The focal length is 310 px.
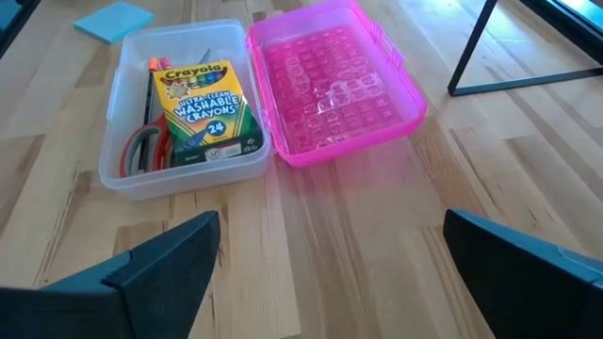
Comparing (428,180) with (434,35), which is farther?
(434,35)

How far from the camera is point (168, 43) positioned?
1.178 feet

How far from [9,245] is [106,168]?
0.305ft

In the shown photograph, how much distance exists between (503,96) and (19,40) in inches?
23.87

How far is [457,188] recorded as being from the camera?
0.266 m

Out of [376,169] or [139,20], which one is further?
[139,20]

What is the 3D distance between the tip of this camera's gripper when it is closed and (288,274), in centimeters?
12.9

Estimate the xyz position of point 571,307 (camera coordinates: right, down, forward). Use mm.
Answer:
(54, 28, 61)

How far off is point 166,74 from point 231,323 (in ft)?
0.717

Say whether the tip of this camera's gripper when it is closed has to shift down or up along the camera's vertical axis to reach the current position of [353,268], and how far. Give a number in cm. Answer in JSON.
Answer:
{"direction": "down", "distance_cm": 5.3}

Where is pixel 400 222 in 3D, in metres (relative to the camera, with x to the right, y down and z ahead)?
(0.076, 0.042, 0.247)

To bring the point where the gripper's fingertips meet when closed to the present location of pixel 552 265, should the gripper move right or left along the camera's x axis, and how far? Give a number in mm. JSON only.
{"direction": "right", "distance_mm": 43}

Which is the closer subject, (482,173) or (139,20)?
(482,173)

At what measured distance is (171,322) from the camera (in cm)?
7.6

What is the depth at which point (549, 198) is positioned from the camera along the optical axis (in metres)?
0.260

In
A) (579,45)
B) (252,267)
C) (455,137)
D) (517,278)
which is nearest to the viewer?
(517,278)

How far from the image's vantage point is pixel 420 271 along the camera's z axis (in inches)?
8.80

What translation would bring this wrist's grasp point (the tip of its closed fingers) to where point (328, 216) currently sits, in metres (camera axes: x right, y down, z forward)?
(0.007, 0.018, 0.141)

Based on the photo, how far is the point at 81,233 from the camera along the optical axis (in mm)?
241

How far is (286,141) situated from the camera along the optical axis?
0.290m

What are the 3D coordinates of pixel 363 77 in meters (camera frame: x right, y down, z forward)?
(0.063, -0.104, 0.340)

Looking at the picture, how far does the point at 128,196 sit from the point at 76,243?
1.97 inches

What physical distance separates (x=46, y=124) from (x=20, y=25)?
0.227 metres

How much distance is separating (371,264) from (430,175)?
10.2 centimetres

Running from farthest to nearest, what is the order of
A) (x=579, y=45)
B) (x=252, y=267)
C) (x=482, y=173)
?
(x=579, y=45) → (x=482, y=173) → (x=252, y=267)

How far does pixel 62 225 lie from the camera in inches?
9.63

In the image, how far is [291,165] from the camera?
26.4 centimetres
